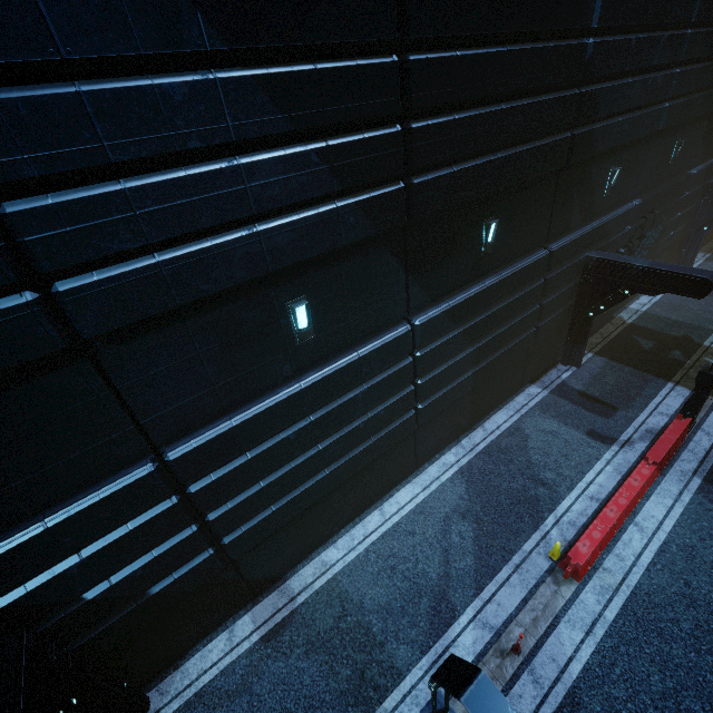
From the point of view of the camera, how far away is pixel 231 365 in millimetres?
6371

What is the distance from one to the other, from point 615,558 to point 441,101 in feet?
37.8

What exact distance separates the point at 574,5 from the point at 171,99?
8840 mm

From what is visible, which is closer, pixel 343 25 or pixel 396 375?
pixel 343 25

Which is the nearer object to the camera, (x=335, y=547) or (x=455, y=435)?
(x=335, y=547)

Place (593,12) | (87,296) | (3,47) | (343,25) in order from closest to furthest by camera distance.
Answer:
(3,47) < (87,296) < (343,25) < (593,12)

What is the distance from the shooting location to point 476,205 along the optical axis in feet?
28.2

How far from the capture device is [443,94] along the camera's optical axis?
6.54 meters

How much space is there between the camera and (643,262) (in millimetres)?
11820

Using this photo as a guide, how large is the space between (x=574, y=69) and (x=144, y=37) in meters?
9.36

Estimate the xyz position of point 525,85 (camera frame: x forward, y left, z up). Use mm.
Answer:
(7688, -3640, 5850)

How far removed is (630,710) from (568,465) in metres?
5.93

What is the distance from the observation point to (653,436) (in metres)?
12.1

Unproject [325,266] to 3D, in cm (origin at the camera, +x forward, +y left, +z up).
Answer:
(674, 58, 170)

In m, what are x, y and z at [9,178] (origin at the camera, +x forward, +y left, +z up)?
(3.73, 3.63, 1.86)

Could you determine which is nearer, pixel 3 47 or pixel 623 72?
pixel 3 47

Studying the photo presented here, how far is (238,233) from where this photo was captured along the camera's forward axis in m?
5.37

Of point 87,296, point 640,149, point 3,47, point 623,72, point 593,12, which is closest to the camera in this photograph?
point 3,47

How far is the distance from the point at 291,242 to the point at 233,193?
1.15 meters

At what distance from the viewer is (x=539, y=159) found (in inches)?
356

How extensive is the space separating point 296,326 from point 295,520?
17.9 ft

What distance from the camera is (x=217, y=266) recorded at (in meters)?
5.34

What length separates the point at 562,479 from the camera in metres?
11.2
